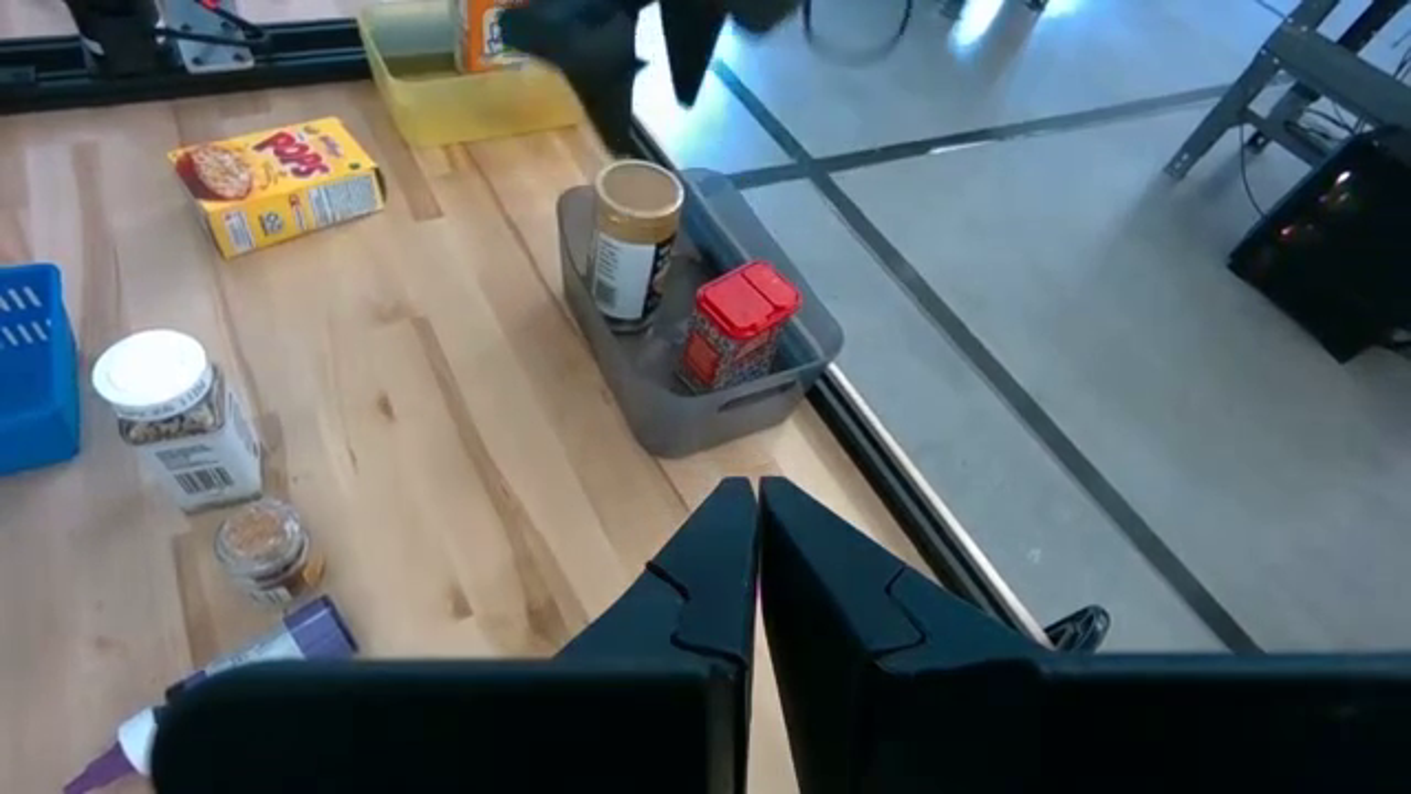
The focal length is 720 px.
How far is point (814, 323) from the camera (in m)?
0.484
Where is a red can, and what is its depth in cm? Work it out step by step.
Location: (746, 301)
Edge pixels: (694, 309), (776, 347)
Apparent size = sqrt((776 - 694)**2 + (347 - 309)**2) = 90 px
True size ~ 6.0 cm
Depth = focal length * true size / apparent size = 720 * 6.0 / 90 = 48.0 cm
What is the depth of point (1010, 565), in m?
1.516
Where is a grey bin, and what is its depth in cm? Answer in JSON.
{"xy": [684, 422], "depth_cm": 44.8}
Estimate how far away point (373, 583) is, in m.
0.399
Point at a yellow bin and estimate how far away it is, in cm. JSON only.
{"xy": [453, 109], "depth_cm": 60.3}
